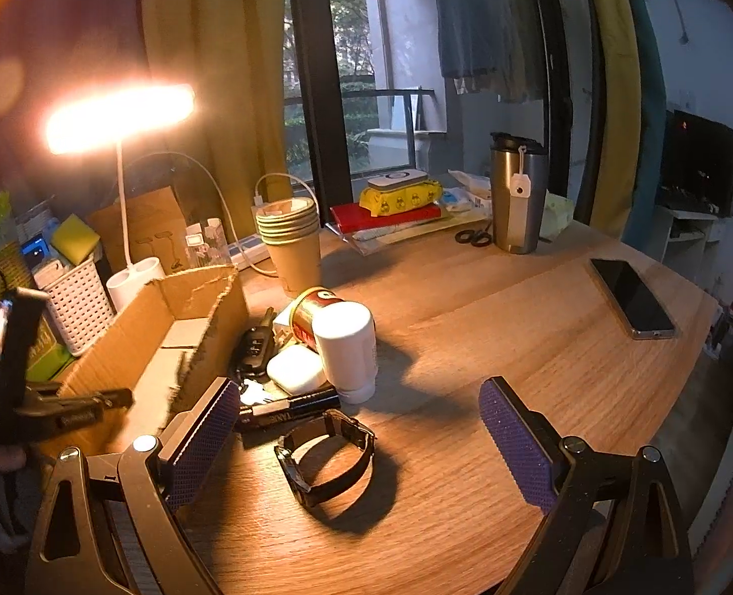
Of the white bottle at column 346, row 349 and the surface at column 289, row 346, the more remote from the camera is the surface at column 289, row 346.
The range from the camera to the steel tumbler at column 517, row 198 is 35.5 cm.
The actual distance between the white earbud case at column 296, row 370 and the white bottle at column 346, row 349 is close to 7.2 cm.
Between the car key at column 255, row 349 and the black wristwatch at column 326, row 457, the more distant from the lens is the car key.
Going straight from the dark marker at column 288, row 409 to the steel tumbler at column 517, row 198 covers 35.9 cm.
The scene depth at the dark marker at column 288, row 409 is 21.7 cm.
